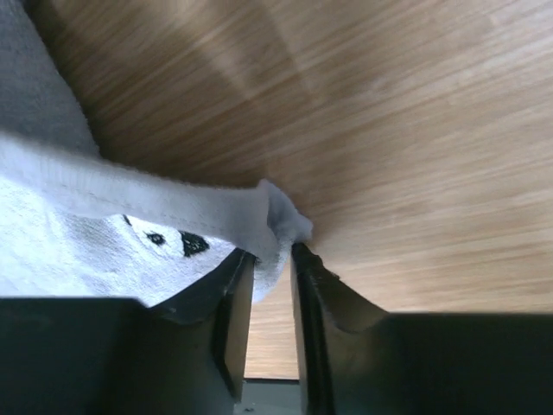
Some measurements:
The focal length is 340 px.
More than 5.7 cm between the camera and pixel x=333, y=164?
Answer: yes
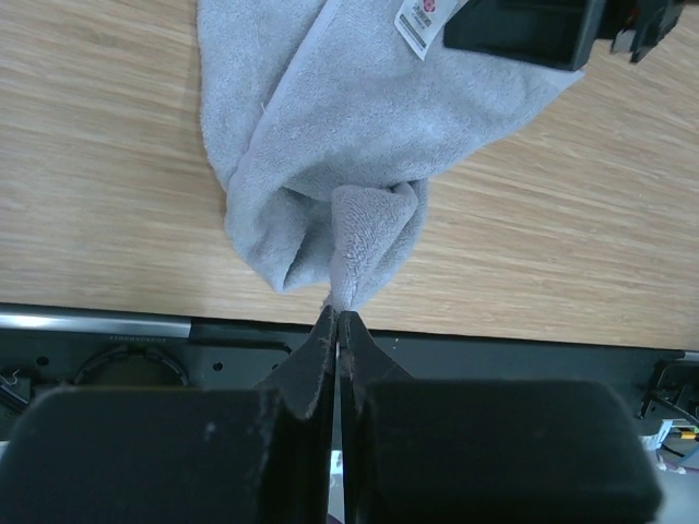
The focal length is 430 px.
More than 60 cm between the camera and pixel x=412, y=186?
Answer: no
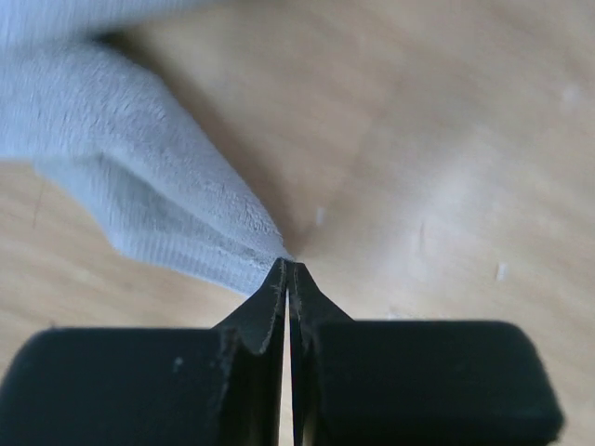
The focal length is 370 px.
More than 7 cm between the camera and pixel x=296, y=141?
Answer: yes
